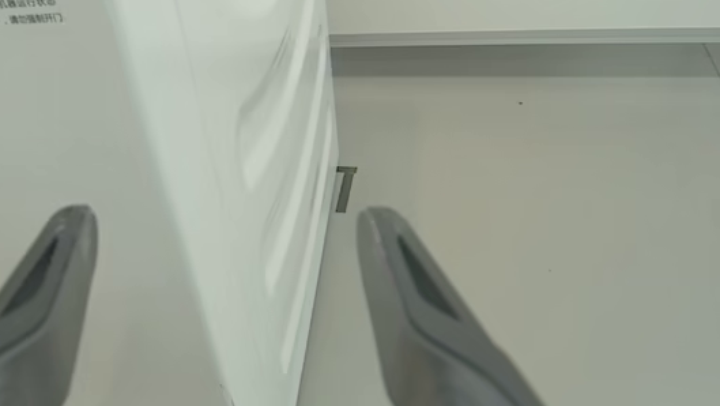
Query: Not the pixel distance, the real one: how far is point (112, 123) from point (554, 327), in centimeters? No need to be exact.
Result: 53 centimeters
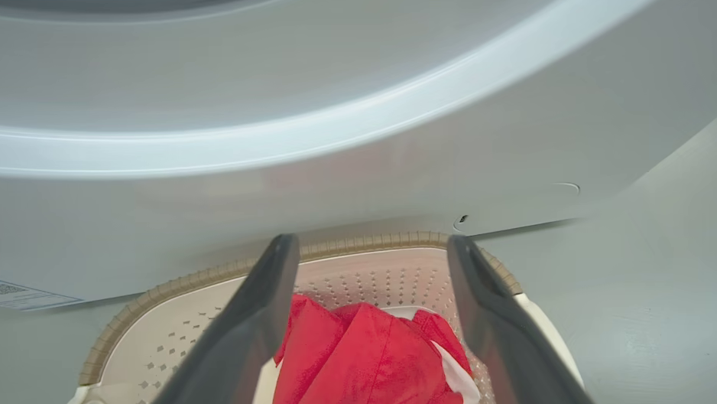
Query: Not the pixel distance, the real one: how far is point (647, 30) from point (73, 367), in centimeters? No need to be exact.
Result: 44 centimeters
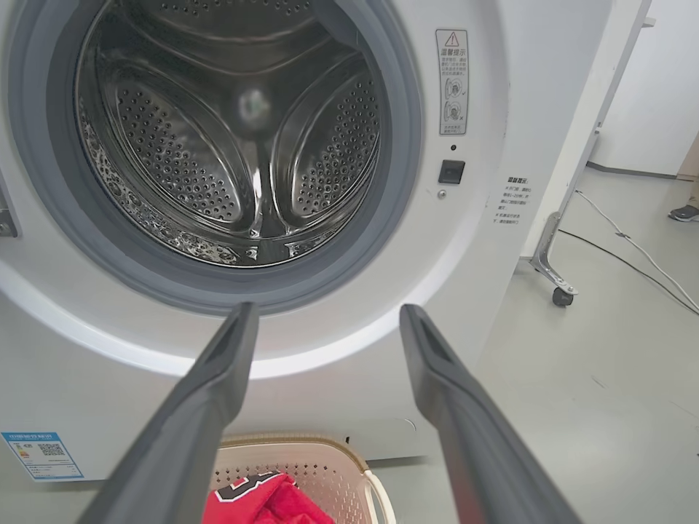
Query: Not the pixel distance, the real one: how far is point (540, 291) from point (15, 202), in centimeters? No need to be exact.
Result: 125 centimeters
